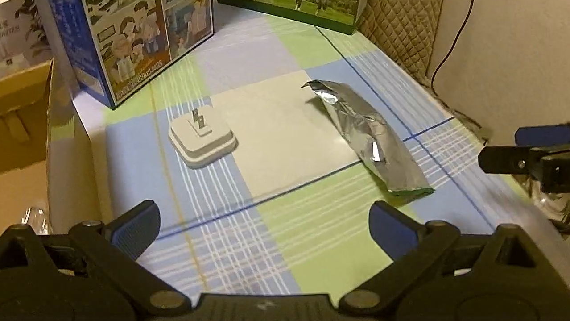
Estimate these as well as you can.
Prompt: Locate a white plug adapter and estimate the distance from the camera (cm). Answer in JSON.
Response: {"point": [203, 137], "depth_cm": 35.7}

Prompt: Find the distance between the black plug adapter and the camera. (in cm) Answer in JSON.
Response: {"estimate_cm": null}

